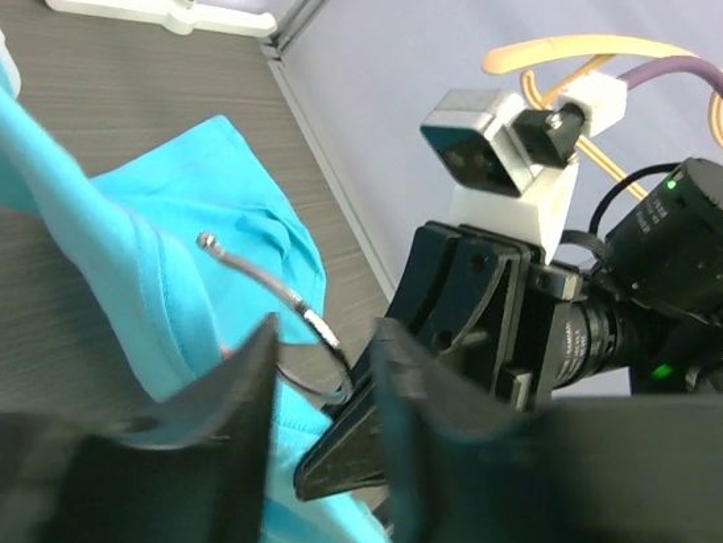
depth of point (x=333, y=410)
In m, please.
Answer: 0.210 m.
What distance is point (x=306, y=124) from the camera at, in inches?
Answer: It's roughly 32.5 in from the lens.
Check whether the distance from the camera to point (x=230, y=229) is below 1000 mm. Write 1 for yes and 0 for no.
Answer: 1
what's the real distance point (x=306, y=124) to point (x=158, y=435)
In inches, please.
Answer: I get 31.5 in.
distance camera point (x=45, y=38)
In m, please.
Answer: 0.551 m from the camera.
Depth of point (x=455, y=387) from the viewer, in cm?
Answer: 9.6 cm, roughly.
